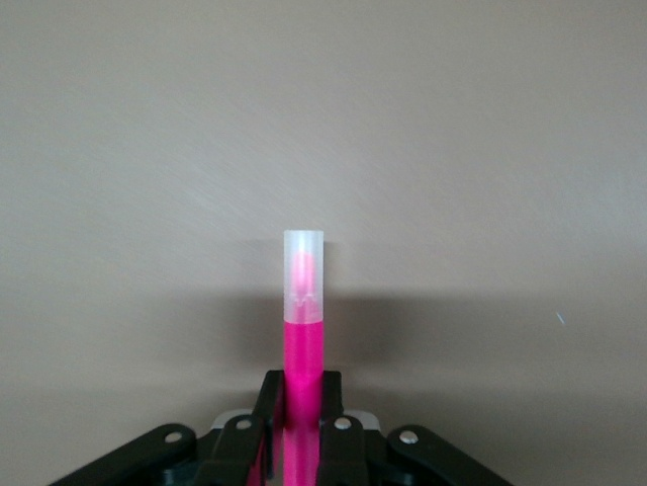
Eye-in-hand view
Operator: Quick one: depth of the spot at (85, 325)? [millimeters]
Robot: 171 mm
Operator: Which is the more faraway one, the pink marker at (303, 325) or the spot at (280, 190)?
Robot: the spot at (280, 190)
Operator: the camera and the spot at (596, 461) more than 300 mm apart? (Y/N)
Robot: N
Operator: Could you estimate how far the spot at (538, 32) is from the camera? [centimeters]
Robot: 17.9 cm
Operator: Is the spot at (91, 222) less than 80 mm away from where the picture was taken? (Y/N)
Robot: N
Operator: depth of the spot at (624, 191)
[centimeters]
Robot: 17.9 cm
